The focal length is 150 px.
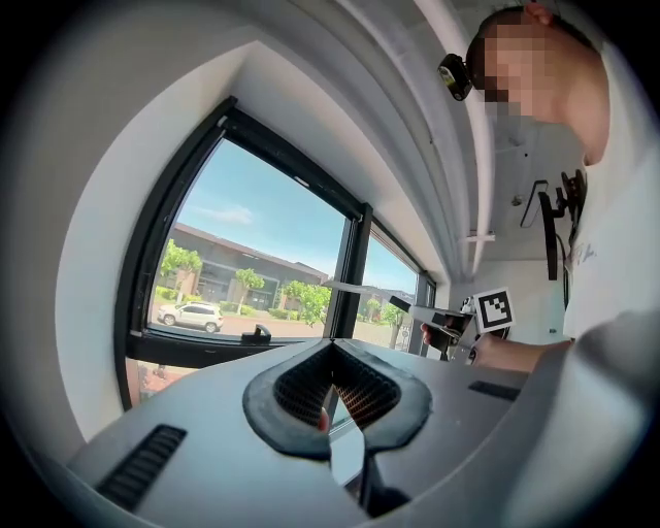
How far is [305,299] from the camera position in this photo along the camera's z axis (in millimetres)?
785

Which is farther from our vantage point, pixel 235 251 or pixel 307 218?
pixel 307 218

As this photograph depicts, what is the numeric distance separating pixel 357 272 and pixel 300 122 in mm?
781

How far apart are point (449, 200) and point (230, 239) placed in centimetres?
145.9

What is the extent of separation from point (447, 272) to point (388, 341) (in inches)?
59.86

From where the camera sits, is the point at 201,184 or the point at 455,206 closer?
the point at 201,184

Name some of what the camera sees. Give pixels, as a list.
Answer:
- squeegee blade [356,287]

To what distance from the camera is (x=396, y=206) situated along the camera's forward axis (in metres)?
0.924

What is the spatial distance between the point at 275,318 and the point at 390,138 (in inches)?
43.45

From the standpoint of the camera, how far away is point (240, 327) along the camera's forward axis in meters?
0.557

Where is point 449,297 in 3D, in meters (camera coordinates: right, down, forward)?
(2.182, 0.634, 2.470)

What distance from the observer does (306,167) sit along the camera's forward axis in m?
0.678

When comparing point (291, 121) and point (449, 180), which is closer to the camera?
point (291, 121)

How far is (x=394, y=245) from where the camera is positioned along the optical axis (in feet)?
4.556

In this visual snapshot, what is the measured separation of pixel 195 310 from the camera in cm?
44.4

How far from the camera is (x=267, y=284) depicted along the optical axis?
64.9 centimetres

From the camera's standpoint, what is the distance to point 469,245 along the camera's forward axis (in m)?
1.536

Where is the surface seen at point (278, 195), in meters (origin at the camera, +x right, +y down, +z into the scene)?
(-0.247, -0.320, 0.679)
